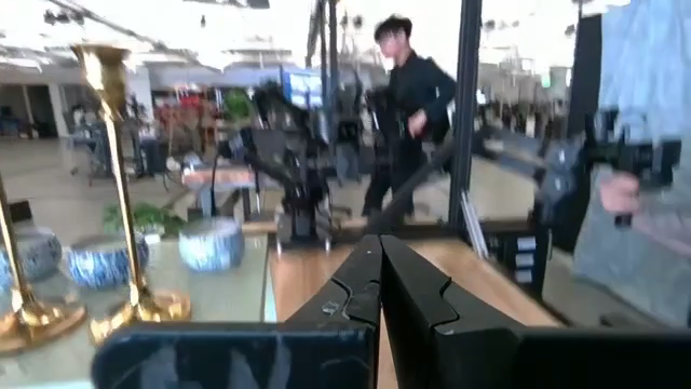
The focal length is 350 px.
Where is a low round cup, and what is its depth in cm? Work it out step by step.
Pixel: (212, 239)
Edge pixels: (178, 245), (243, 245)
Size in pixels = 243 - 178 = 65 px
Real size ≈ 6.0 cm
Depth = focal length * real size / size in pixels = 350 * 6.0 / 65 = 32.3 cm
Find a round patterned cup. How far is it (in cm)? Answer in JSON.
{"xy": [39, 247], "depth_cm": 31.9}
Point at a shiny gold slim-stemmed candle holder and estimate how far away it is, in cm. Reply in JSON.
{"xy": [162, 306], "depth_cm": 26.4}
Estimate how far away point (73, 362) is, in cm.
21.5
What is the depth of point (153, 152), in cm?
504.7
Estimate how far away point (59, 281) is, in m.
0.32
